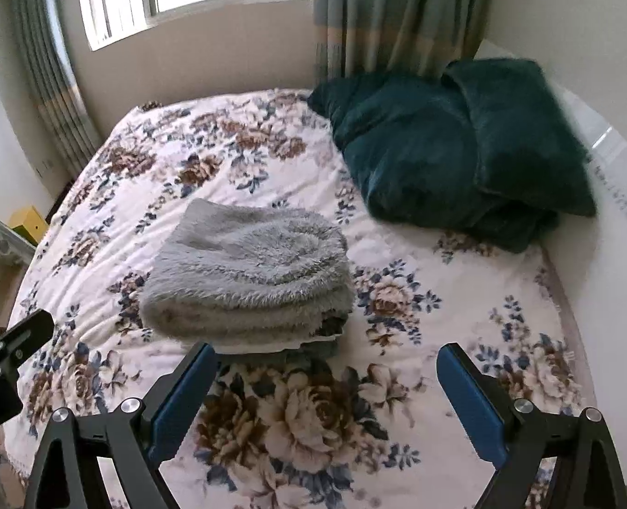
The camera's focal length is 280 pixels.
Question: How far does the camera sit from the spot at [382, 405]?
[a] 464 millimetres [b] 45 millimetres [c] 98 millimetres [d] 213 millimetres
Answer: a

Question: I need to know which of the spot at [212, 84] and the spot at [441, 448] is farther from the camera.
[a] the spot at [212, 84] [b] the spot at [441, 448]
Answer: a

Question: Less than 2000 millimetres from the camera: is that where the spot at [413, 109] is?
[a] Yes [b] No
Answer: a

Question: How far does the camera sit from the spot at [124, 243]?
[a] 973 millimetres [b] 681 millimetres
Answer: b

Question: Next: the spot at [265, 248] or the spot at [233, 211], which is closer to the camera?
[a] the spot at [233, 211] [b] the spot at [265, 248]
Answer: b

